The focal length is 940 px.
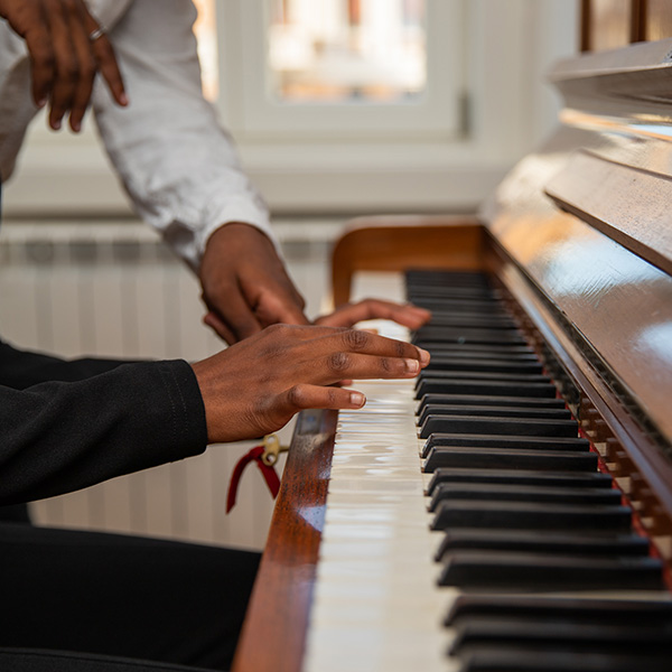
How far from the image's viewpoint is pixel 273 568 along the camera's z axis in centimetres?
51

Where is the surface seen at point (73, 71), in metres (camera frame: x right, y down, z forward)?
(-0.29, -0.30, 1.05)

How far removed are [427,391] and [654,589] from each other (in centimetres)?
36

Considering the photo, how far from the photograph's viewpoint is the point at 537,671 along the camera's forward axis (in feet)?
1.33

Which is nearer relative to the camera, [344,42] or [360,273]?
[360,273]

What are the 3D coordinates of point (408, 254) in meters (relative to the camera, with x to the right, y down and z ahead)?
(0.11, -0.12, 1.40)

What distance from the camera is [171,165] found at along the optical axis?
4.13 ft

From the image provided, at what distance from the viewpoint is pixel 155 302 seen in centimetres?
208

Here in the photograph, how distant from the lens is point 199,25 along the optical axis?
2250mm

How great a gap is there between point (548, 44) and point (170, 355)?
1085 mm

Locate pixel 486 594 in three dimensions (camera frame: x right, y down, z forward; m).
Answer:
(0.08, 0.13, 0.47)

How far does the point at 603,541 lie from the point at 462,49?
6.37 feet

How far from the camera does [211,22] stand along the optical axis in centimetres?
224

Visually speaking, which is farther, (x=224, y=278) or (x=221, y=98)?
(x=221, y=98)

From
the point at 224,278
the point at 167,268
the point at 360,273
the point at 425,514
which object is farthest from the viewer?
the point at 167,268

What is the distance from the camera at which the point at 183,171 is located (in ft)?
4.09

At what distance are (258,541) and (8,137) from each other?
1.17m

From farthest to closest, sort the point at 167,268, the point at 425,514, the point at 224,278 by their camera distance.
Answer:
the point at 167,268
the point at 224,278
the point at 425,514

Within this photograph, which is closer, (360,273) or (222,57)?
(360,273)

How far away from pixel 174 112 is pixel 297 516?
2.80ft

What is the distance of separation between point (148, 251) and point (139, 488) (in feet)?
1.76

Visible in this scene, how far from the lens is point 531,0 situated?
83.1 inches

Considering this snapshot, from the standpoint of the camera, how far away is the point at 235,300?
3.47ft
